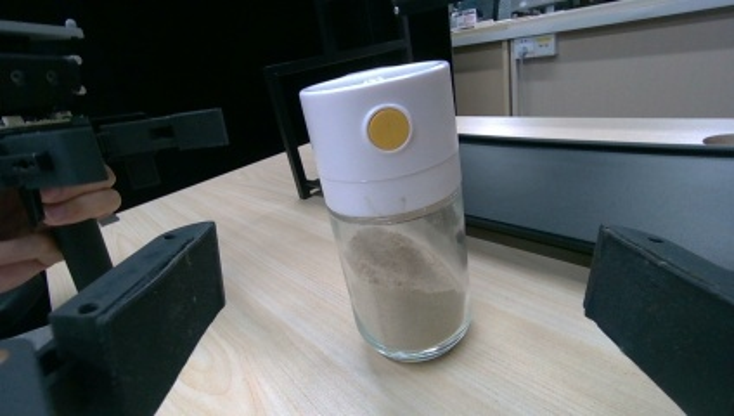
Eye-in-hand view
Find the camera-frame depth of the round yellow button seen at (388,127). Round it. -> 0.15 metres
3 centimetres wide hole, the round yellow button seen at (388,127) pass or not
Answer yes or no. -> yes
